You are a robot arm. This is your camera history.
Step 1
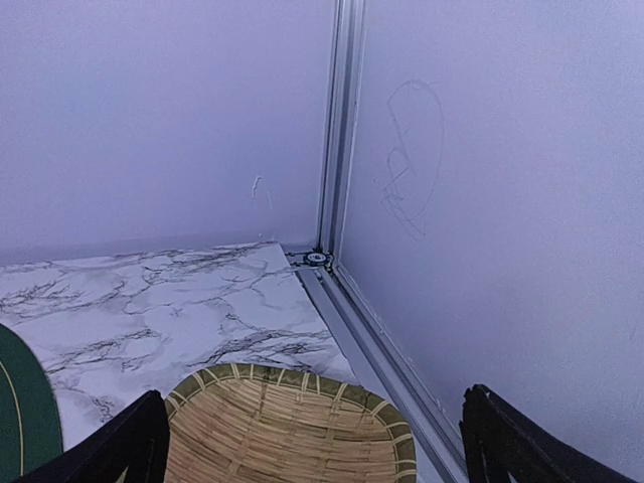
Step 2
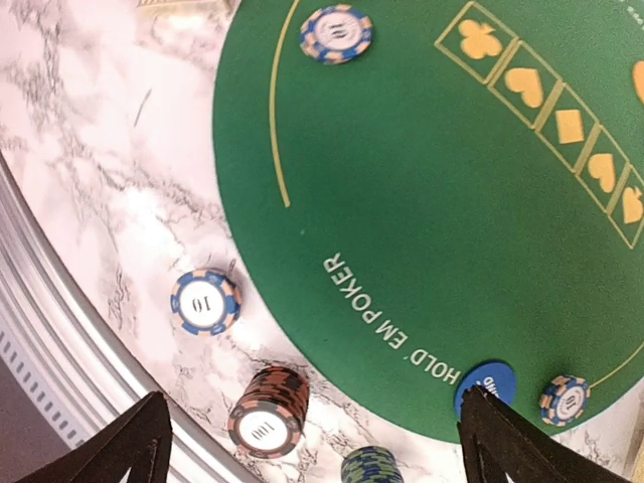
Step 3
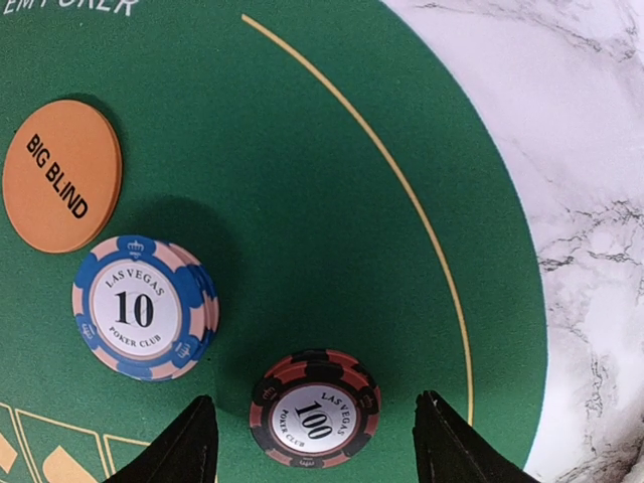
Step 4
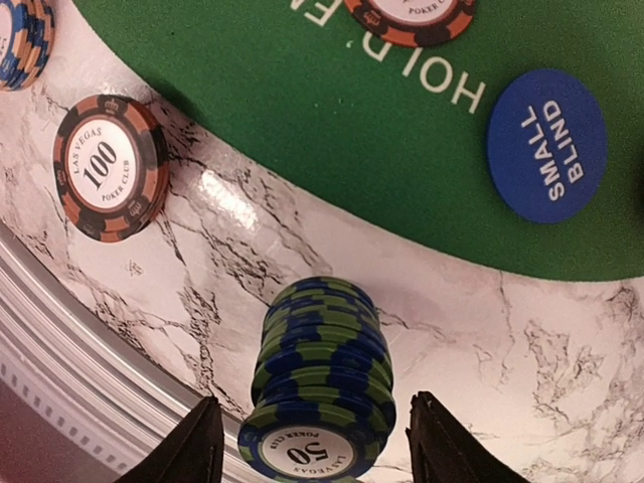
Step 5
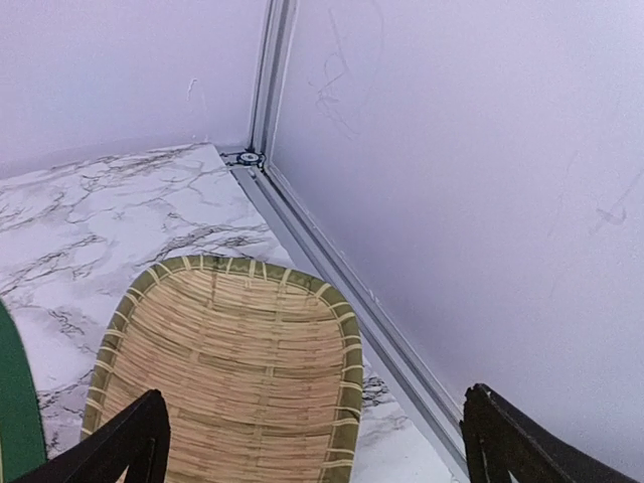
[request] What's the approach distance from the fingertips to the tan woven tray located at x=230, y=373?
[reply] 93 mm.
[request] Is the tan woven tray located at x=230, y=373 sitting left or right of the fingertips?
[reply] Left.
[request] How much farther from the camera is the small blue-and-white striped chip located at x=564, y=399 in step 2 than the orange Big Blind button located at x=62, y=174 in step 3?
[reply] 101 mm.
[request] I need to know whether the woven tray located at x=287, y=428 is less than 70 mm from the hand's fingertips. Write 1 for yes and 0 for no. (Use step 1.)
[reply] 0
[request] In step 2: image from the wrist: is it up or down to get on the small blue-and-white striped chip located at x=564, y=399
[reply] Down.
